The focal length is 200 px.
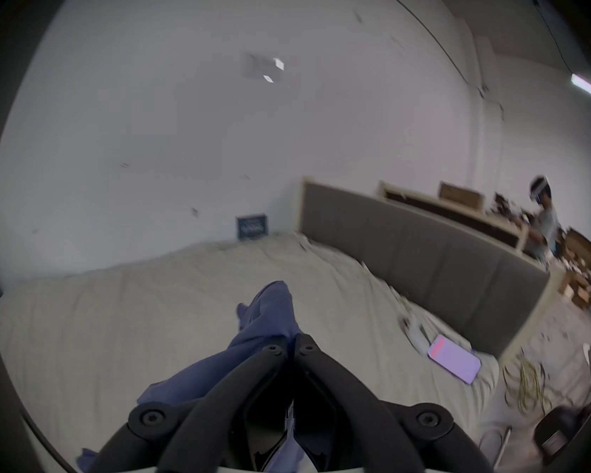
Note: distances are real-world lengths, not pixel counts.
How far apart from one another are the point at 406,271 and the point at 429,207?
3.212 feet

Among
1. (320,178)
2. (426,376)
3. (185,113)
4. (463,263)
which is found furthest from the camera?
(320,178)

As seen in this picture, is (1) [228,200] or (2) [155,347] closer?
(2) [155,347]

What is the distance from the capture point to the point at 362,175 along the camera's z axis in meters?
1.447

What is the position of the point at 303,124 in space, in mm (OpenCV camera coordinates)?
(49, -661, 1067)

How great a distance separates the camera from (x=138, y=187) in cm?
73.2

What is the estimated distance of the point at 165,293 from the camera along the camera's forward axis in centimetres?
57.1

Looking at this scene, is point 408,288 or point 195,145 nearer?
point 408,288

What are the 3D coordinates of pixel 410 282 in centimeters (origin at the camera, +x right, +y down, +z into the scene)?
(37.5, 14.5, 56.9)

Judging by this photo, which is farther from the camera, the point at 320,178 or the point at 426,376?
the point at 320,178

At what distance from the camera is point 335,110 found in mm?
1135

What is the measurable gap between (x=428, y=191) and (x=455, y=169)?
1.148 meters

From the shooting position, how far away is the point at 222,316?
1.664 ft

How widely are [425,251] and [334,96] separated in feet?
3.674

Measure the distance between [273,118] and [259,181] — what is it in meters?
0.357

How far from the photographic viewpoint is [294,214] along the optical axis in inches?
48.98

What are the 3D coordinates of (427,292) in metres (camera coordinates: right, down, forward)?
(0.406, 0.165, 0.515)

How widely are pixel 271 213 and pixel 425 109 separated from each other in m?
2.090

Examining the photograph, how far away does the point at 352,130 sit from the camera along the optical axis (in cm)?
125.9

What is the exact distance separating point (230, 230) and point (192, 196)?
0.279 meters

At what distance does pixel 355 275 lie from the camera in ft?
2.338

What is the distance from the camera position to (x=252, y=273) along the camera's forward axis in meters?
0.727

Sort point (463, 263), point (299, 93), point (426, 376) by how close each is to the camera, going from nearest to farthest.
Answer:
point (426, 376) < point (463, 263) < point (299, 93)
